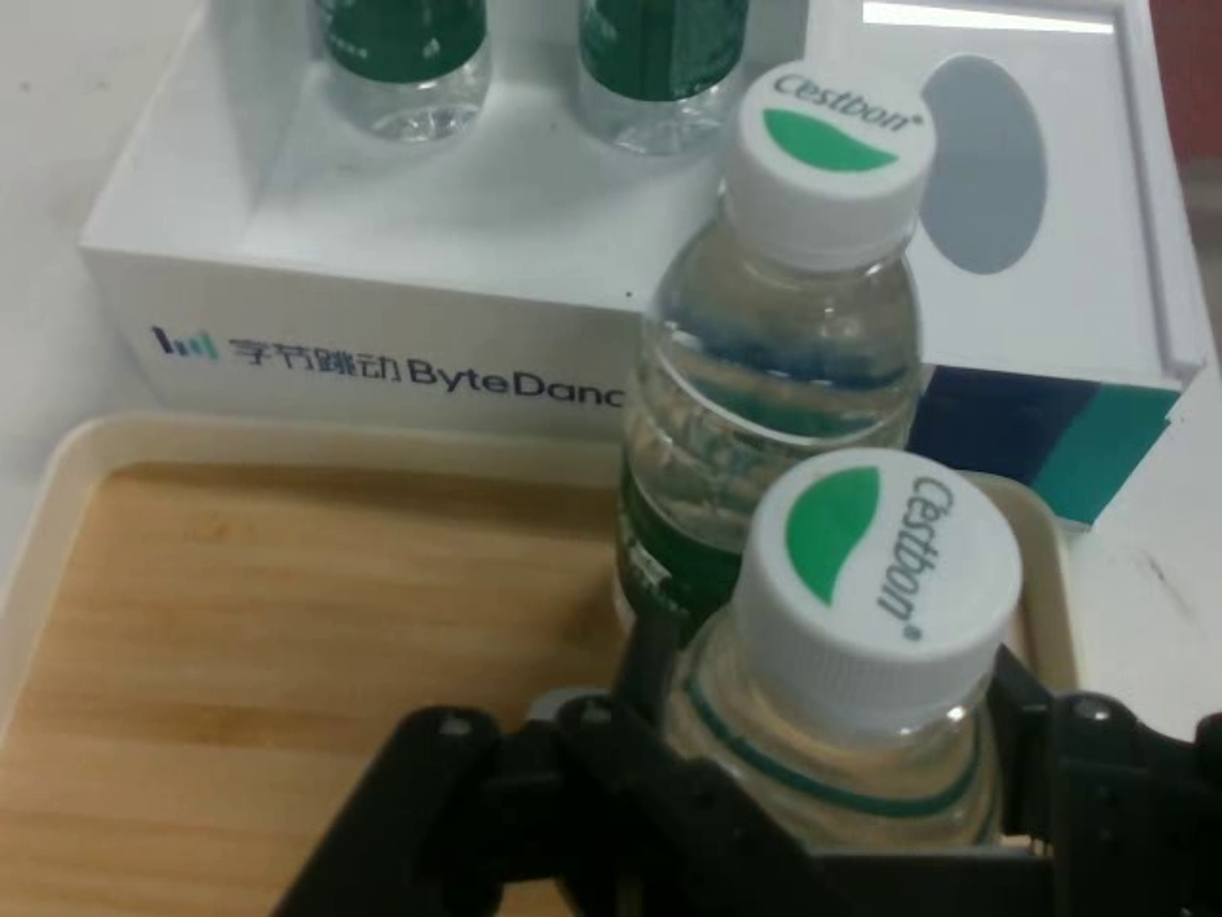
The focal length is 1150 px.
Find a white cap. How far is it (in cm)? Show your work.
Pixel: (833, 144)
Endpoints: (802, 268), (852, 70)
Apparent size = √((852 - 802)² + (268 - 70)²) = 204 px
True size ≈ 3.3 cm
Depth = focal length × true size / apparent size = 1150 × 3.3 / 204 = 18.6 cm
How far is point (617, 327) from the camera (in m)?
0.31
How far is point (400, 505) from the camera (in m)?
0.36
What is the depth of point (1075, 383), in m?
0.30
